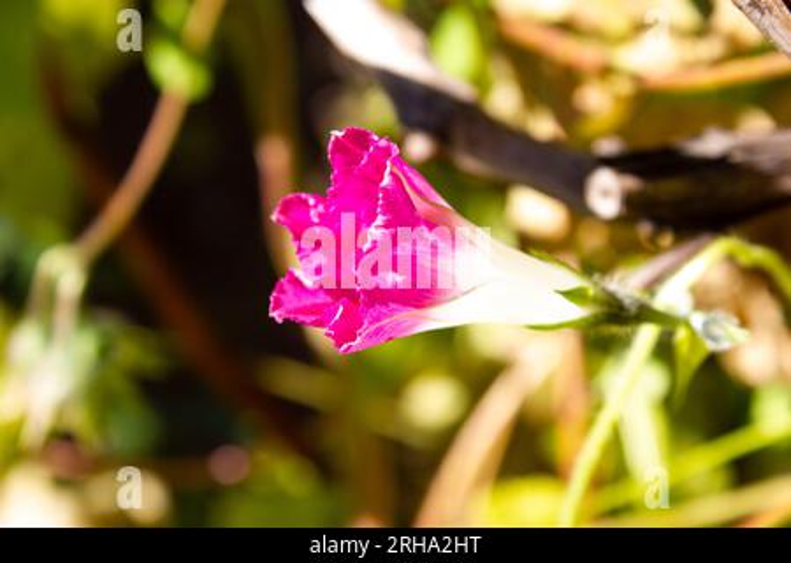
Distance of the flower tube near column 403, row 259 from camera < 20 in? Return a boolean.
true
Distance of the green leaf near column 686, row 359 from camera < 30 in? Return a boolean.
true
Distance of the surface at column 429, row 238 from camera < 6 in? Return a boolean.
false
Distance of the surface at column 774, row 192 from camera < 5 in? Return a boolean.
false
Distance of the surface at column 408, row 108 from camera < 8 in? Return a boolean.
false
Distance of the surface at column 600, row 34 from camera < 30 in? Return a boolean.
true
